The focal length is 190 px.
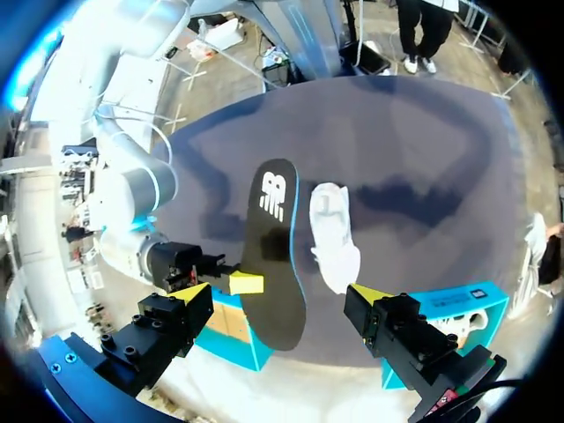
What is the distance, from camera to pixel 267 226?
212mm

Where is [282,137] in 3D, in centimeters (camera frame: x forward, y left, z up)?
(51.6, -0.6, 23.3)

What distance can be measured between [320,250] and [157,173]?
384 millimetres

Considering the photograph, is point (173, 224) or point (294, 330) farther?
point (173, 224)

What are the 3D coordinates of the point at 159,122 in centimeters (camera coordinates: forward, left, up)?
(195.1, 167.1, 129.1)

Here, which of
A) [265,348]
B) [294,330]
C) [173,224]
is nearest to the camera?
[294,330]

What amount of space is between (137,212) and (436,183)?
0.689 metres

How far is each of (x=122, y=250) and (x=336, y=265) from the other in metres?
0.428

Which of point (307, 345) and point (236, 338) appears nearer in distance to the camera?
point (307, 345)

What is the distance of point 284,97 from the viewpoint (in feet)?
1.642

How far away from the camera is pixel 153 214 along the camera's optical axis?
31.96 inches

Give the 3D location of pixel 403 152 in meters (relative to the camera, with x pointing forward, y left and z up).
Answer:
(0.393, -0.322, 0.166)

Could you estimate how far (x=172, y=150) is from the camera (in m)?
0.715

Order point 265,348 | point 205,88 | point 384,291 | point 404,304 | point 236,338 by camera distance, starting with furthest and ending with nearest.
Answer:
1. point 205,88
2. point 236,338
3. point 265,348
4. point 384,291
5. point 404,304

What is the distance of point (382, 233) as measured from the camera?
43.5 cm

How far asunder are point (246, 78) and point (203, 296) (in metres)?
1.875

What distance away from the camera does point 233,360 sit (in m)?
0.528

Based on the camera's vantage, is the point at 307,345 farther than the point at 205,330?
No

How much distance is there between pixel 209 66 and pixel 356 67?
1775mm

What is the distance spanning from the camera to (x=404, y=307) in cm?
5.5

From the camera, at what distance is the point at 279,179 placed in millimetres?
215

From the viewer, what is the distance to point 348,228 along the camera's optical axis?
37.6 cm

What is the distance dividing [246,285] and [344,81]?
57.8cm
